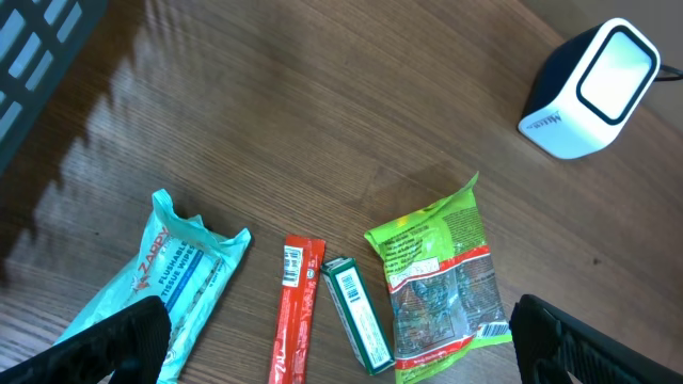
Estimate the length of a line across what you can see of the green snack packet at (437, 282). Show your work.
Actual span ≈ 14.3 cm
Edges: (422, 209), (454, 361)
Span in the image = √((454 - 422)² + (361 - 209)²) = 155 px
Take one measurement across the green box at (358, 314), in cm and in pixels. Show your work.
Actual span ≈ 2.7 cm
Edges: (342, 321), (374, 308)
Span in the image = √((374 - 342)² + (321 - 308)²) = 35 px
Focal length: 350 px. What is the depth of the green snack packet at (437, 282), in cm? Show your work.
Distance = focal length × actual span / span in the image = 350 × 14.3 / 155 = 32.3 cm
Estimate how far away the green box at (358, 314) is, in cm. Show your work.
Distance = focal length × actual span / span in the image = 350 × 2.7 / 35 = 27.0 cm
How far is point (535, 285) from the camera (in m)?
0.388
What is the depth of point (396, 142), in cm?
34.7
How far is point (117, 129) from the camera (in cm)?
26.5
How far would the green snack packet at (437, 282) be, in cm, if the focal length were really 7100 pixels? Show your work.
Distance = focal length × actual span / span in the image = 7100 × 14.3 / 155 = 655.0 cm
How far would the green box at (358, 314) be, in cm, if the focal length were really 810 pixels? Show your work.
Distance = focal length × actual span / span in the image = 810 × 2.7 / 35 = 62.5 cm
